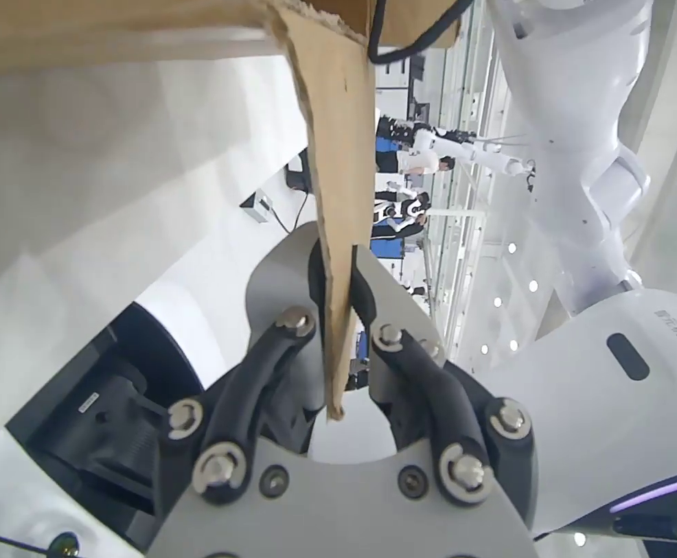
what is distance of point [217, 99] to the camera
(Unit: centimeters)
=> 33.1
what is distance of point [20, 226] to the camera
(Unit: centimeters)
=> 16.3
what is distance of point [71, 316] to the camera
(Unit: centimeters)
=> 20.0
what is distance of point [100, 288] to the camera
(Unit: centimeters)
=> 21.8
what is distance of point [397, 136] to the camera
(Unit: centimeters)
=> 218.4
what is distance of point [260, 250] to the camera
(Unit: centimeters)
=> 205.8
